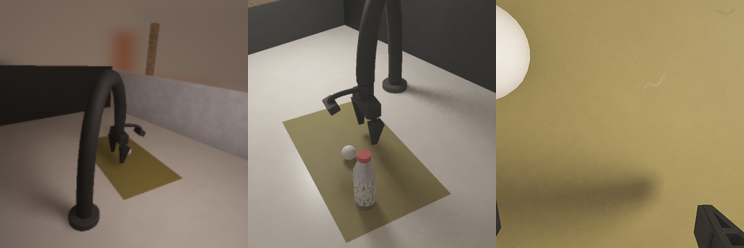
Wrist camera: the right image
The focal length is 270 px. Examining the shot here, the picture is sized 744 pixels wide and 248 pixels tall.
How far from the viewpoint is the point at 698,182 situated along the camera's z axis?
0.155m

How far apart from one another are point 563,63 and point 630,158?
2.42 inches

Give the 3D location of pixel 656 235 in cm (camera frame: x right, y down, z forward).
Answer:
(2.3, 6.9, 17.0)

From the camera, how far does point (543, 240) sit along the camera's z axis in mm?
173

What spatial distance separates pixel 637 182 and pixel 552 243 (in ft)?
0.232

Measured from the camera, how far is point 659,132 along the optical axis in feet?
0.472

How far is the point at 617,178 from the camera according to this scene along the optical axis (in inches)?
6.10

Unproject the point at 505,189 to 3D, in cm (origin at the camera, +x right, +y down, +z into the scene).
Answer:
(-6.7, 3.8, 15.9)

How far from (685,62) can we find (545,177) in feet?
0.323

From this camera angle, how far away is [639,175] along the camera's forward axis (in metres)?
0.154

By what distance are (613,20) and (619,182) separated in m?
0.086

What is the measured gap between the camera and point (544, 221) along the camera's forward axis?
0.168 metres

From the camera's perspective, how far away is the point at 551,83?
0.135 metres

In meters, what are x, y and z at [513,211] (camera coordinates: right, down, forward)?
(-0.064, 0.053, 0.165)

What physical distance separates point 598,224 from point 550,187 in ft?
0.123

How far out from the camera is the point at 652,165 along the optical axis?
0.151 m

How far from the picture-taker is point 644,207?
162 mm
